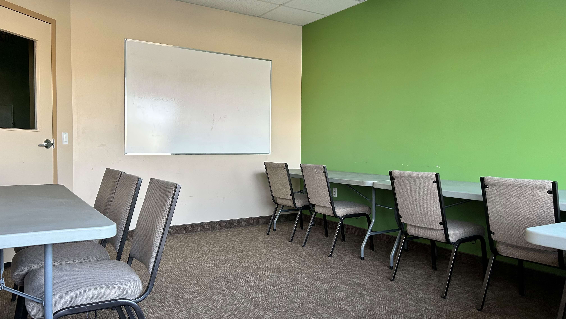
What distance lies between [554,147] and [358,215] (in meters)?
1.66

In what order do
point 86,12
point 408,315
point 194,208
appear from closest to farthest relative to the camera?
1. point 408,315
2. point 86,12
3. point 194,208

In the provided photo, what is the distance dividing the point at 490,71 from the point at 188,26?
3.17m

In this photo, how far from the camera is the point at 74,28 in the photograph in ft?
12.7

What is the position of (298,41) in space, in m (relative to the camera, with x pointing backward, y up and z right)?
(-5.43, 1.60, 0.21)

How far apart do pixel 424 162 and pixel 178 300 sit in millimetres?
2539

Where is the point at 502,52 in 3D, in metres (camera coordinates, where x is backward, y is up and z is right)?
(-3.22, 0.86, 1.77)

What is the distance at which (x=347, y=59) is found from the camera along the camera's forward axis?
4.74 m

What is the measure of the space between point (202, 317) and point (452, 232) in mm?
1725

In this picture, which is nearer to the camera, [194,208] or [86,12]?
[86,12]

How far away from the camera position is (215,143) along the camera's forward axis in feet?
15.7

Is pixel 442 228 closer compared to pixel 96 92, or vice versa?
pixel 442 228

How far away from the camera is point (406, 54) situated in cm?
401

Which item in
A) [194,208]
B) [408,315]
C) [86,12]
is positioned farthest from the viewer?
[194,208]

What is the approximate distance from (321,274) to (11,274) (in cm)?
208

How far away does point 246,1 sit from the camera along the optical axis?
445 cm

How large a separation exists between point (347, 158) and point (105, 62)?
9.29 ft

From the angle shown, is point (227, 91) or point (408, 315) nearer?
point (408, 315)

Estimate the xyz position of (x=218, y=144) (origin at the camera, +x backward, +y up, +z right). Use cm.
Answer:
(-482, 18, -77)

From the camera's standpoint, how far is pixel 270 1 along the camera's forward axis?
4434 mm

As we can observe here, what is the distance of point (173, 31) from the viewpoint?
4465 mm

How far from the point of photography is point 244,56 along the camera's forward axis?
16.2ft

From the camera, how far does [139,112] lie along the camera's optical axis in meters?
4.30
